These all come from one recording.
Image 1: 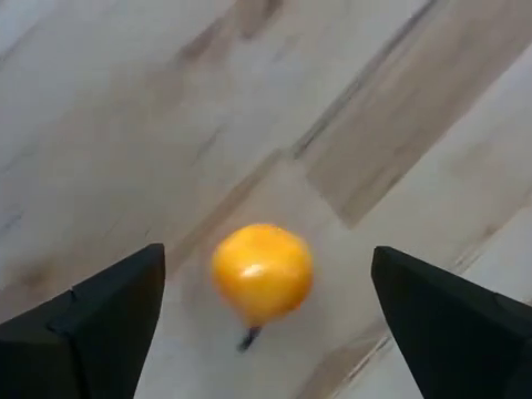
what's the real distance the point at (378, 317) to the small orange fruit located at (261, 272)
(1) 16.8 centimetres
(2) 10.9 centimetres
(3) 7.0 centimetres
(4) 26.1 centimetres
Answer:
(3)
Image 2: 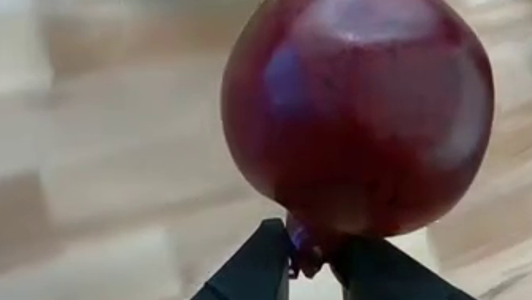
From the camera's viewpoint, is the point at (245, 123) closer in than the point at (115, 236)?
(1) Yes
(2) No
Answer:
(1)
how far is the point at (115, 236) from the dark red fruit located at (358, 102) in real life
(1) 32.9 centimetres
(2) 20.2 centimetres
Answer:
(2)
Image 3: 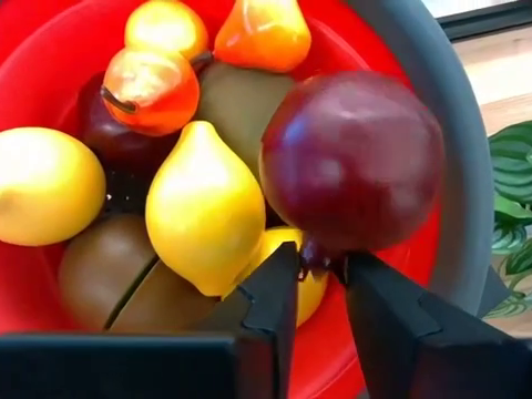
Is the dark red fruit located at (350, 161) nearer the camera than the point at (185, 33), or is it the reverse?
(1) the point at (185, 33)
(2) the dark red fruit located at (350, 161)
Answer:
(2)
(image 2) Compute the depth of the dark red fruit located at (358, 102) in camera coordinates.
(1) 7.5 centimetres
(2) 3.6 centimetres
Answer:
(1)
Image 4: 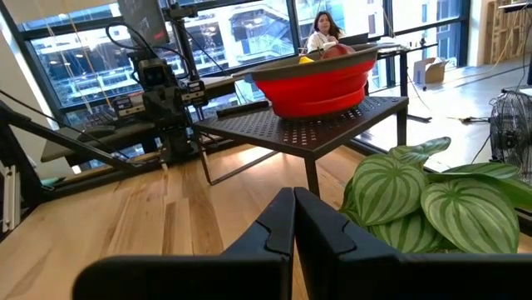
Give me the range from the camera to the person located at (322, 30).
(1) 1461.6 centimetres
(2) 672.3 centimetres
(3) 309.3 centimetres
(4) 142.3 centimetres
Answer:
(3)
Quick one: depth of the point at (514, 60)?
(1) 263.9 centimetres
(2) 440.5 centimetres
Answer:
(2)
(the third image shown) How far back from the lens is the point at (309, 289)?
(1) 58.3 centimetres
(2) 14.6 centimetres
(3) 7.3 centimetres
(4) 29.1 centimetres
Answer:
(2)
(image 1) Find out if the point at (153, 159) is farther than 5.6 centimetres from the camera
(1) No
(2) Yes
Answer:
(2)
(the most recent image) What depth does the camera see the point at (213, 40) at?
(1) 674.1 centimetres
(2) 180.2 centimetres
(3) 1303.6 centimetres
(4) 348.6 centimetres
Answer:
(4)
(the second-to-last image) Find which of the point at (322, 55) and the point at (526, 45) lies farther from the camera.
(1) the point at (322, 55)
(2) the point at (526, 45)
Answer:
(2)
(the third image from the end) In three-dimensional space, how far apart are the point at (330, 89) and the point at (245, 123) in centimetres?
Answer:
1.6 centimetres
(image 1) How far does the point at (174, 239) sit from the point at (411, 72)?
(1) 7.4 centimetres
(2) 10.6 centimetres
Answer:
(2)
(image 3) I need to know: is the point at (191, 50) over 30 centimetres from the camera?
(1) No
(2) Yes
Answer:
(1)
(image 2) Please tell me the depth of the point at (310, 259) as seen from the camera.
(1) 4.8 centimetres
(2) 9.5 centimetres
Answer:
(2)
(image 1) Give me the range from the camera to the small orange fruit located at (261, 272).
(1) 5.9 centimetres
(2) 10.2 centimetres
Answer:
(2)
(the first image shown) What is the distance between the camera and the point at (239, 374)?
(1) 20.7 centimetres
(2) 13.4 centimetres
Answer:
(2)
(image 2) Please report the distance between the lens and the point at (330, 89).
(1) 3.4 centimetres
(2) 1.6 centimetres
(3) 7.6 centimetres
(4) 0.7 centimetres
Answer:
(3)
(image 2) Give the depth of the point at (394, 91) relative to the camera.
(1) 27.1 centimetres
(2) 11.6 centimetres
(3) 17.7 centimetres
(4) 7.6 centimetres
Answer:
(4)
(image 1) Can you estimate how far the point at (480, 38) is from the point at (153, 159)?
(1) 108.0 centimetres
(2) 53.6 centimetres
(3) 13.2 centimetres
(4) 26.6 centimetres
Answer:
(3)
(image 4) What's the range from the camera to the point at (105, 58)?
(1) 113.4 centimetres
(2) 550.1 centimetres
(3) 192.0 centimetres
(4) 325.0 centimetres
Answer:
(4)
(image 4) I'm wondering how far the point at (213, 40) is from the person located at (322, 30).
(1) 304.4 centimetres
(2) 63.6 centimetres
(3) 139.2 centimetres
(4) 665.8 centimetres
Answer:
(3)
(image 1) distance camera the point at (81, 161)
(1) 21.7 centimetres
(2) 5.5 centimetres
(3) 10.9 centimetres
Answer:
(3)
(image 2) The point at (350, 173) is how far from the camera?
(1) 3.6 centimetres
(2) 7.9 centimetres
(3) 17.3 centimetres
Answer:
(2)
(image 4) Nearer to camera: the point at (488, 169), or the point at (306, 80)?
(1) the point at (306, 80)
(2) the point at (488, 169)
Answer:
(2)
